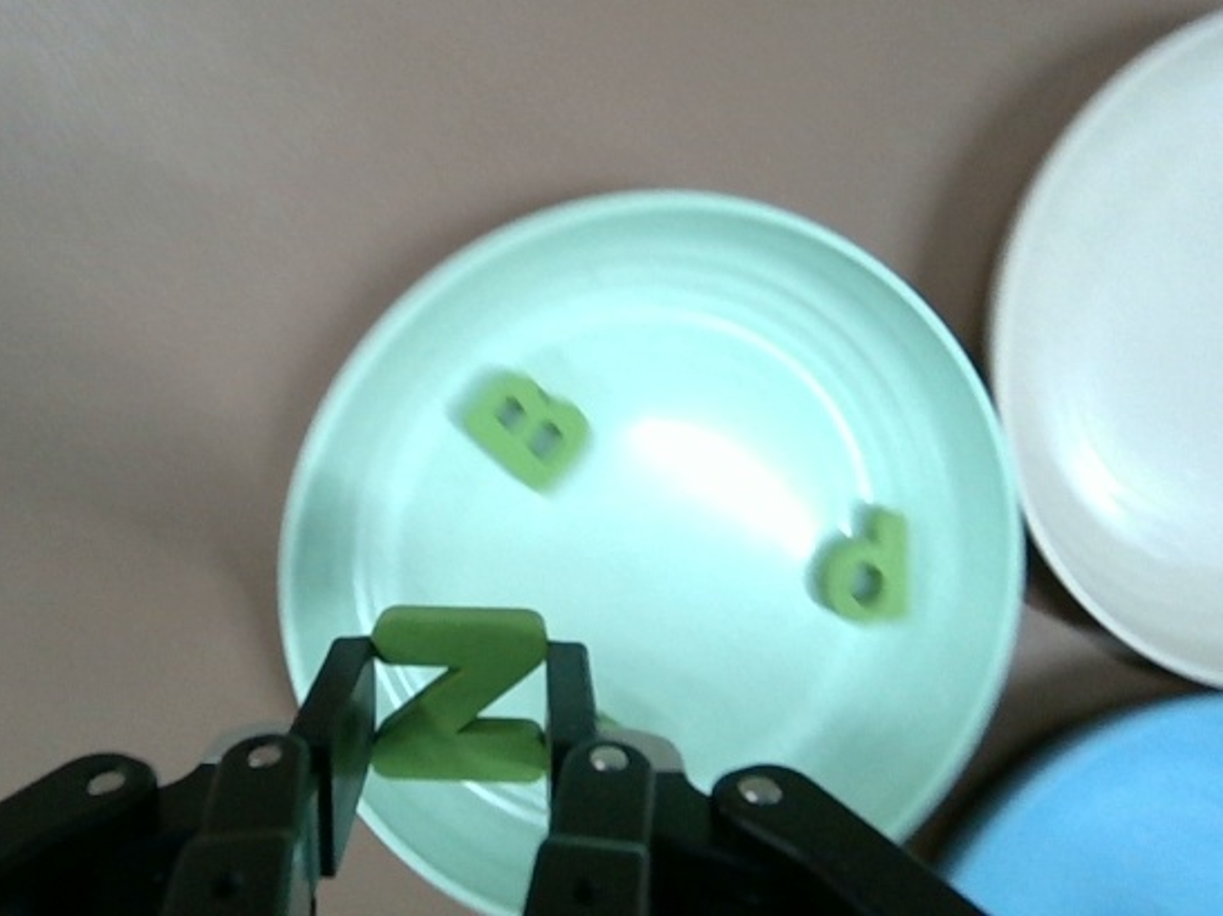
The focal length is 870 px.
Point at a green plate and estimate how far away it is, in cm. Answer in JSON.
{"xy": [767, 390], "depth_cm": 24.7}
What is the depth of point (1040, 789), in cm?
25.4
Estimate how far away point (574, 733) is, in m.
0.13
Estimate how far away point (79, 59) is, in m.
0.23
